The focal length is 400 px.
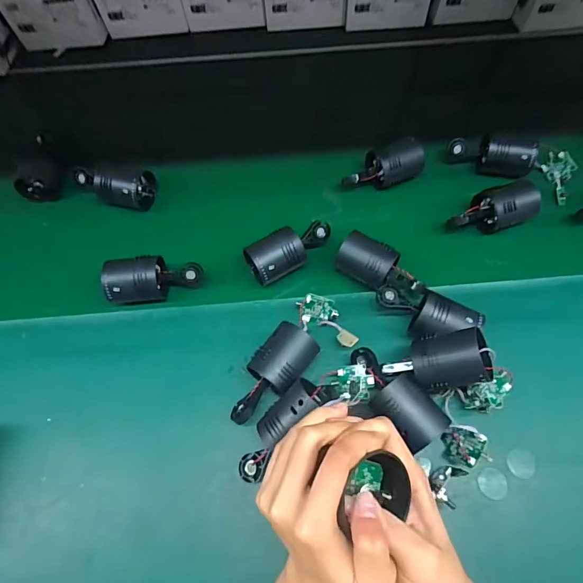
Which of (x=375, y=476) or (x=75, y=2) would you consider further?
(x=75, y=2)

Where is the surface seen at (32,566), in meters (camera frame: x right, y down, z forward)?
(-0.250, 0.265, 0.382)

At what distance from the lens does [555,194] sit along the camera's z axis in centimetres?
57.3

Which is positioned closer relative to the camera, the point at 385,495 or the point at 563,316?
the point at 385,495

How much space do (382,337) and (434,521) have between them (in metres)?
0.257

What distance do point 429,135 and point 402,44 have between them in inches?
8.14

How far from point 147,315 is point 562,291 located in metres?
0.527

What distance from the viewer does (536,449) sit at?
0.424 metres

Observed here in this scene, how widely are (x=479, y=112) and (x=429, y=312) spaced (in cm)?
68.4

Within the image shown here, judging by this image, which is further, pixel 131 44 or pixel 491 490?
pixel 131 44

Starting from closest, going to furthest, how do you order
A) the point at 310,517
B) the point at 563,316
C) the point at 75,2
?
the point at 310,517 < the point at 563,316 < the point at 75,2

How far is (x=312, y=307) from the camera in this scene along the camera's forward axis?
1.580 feet

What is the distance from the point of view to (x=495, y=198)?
52.3 cm

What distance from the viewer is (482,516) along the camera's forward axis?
39.7 cm

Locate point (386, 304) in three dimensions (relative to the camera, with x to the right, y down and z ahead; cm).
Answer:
(11.2, 1.5, 46.6)

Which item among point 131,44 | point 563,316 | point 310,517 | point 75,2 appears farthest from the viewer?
point 131,44

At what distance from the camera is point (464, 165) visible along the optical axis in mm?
613

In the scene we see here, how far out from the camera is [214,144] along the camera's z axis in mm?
1049

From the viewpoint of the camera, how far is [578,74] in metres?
0.849

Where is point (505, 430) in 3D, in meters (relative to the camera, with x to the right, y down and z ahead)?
(0.230, 0.149, 0.427)

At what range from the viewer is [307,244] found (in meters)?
0.532

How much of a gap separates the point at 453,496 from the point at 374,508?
0.759 feet

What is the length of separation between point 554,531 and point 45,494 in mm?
522
